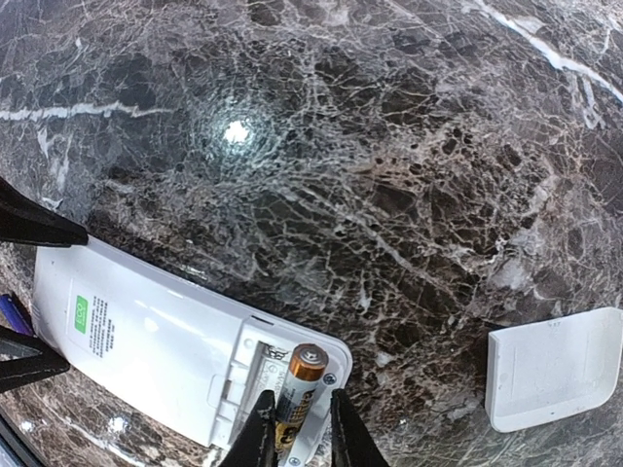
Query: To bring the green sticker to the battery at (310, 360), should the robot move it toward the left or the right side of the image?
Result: right
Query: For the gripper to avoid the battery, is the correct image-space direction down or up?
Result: down
